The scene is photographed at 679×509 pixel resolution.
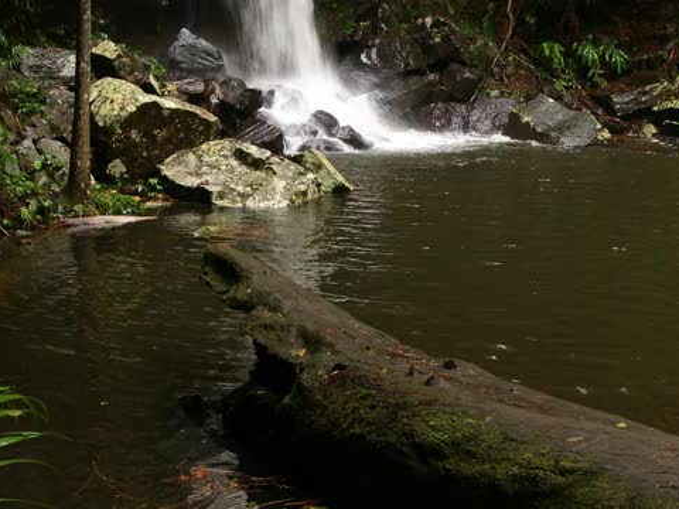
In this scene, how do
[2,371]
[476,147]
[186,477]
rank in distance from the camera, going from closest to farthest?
[186,477] → [2,371] → [476,147]

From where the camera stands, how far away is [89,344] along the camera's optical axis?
6.18 metres

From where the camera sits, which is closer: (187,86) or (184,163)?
(184,163)

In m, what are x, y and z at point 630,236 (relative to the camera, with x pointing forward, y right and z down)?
(9.72, 3.31, -0.20)

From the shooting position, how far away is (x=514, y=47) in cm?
2625

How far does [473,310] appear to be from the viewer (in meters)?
7.03

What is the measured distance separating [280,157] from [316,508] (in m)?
9.81

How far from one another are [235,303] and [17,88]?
880cm

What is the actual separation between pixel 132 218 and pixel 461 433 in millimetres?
8209

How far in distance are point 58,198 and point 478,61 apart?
1618cm

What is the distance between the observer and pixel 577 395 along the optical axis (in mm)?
5251

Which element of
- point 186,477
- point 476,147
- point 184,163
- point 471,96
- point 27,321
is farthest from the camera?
point 471,96

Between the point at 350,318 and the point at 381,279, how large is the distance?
2.90 m

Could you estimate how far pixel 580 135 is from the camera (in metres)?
20.6

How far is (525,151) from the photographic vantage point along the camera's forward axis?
1851 cm

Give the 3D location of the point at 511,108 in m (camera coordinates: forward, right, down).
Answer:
(22.62, 4.53, -3.86)

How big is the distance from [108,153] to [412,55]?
510 inches

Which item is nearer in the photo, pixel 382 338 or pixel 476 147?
pixel 382 338

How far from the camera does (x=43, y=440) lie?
463 centimetres

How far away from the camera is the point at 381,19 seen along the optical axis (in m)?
25.0

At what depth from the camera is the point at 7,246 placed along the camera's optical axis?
9.24m

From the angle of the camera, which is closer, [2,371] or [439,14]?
[2,371]

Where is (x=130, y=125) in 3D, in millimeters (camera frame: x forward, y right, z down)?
(12710, -3018, -1876)
